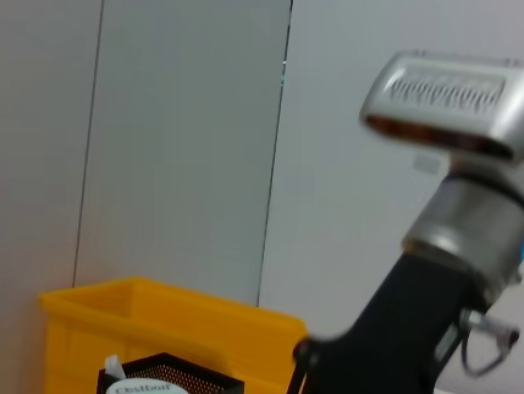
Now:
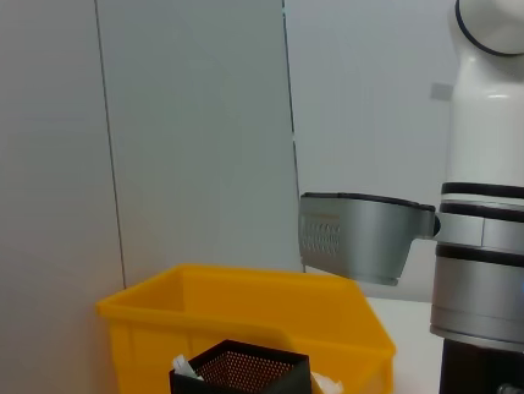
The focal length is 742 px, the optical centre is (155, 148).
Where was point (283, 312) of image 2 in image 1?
[227, 343]
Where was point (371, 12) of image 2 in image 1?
[369, 72]
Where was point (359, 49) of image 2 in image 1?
[351, 105]
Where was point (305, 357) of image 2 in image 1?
[241, 383]
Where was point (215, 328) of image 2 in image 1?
[156, 340]
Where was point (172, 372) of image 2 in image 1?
[102, 371]
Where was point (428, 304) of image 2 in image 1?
hidden
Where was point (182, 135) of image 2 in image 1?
[161, 149]
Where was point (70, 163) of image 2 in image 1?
[43, 147]
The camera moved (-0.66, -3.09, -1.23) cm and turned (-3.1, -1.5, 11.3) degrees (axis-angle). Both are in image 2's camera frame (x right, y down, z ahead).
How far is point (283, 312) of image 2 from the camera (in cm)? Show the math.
Same point in image 1: (227, 343)
Lens distortion: small
Without the rotation = (227, 343) rotated by (3.1, 1.5, -11.3) degrees = (278, 282)
Disparity in y = 282 − 312 = -30 px
Pixels from centre = 282 − 148 = 134 px
Depth = (focal length × move down − pixels from centre × move ahead) ÷ disparity = (742 × (-3.09) − 134 × (-1.23)) ÷ (-30) = (-2292.78 − (-164.82)) ÷ (-30) = -2127.96 ÷ (-30) = 70.9 cm
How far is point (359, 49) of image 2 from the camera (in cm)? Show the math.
Same point in image 1: (351, 105)
Lens distortion: small
Without the rotation = (351, 105) rotated by (3.1, 1.5, -11.3) degrees = (357, 24)
Disparity in y = 24 − 49 = -25 px
Pixels from centre = 24 − 148 = -124 px
Depth = (focal length × move down − pixels from centre × move ahead) ÷ disparity = (742 × (-3.09) − (-124) × (-1.23)) ÷ (-25) = (-2292.78 − 152.52) ÷ (-25) = -2445.3 ÷ (-25) = 97.8 cm
